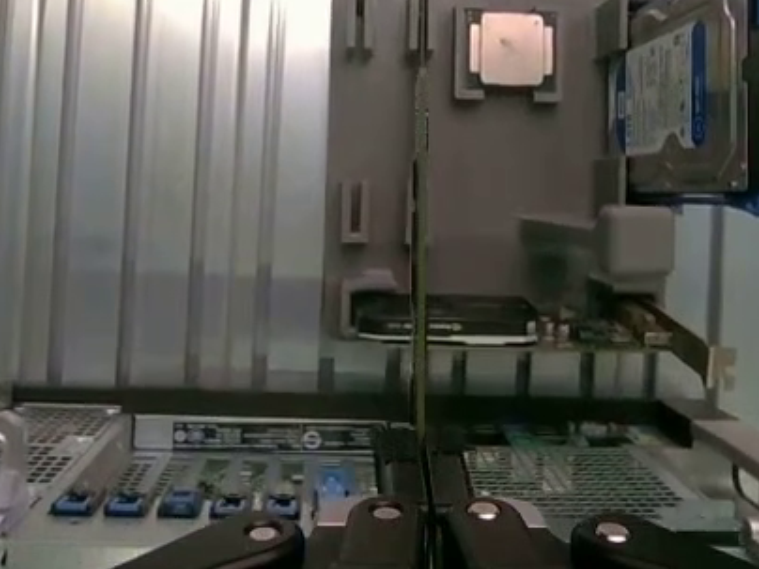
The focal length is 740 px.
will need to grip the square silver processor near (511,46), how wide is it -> About 4.9 centimetres, judging by the image.
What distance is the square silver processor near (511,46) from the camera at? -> The camera is 43.1 centimetres from the square silver processor near (511,46).
